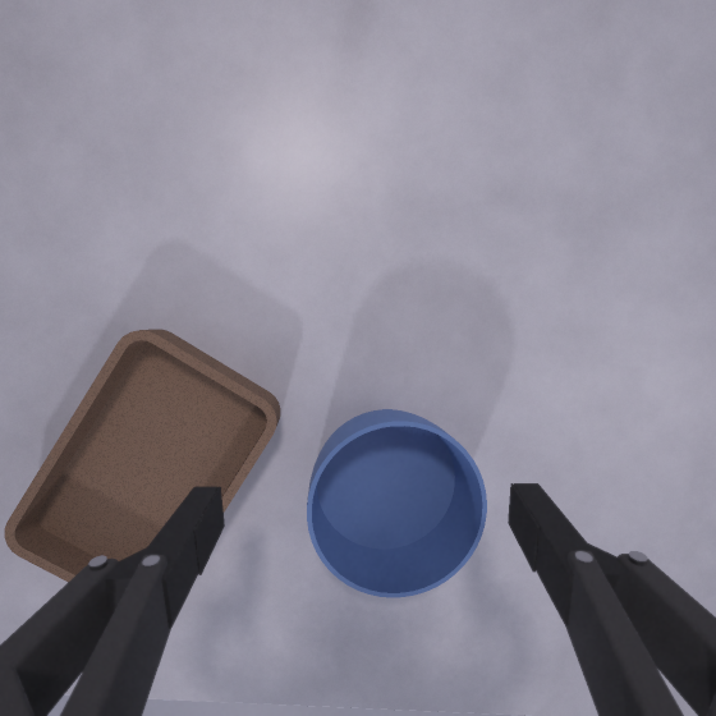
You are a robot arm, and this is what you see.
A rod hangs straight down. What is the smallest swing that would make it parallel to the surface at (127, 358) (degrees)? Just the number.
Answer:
2
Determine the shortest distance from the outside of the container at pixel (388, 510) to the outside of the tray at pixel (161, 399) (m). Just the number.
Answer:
0.03
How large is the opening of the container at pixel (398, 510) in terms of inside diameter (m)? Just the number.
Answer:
0.09
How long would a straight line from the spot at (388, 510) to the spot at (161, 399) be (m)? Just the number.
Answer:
0.15
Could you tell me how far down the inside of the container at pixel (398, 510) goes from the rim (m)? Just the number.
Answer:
0.04
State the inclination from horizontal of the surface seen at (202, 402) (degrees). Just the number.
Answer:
0
